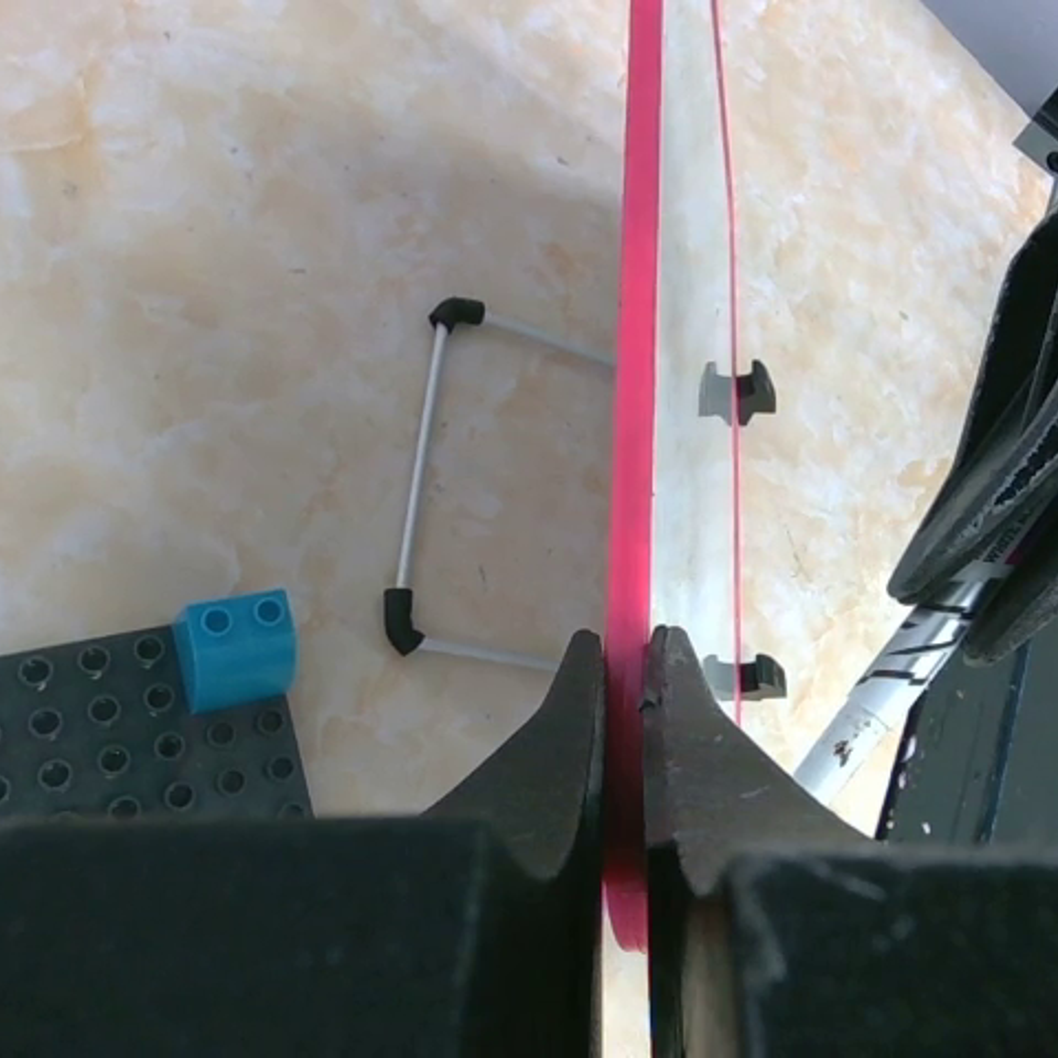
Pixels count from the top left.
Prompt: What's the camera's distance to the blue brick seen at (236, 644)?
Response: about 29.6 centimetres

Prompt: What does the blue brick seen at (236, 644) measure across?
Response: about 3.3 centimetres

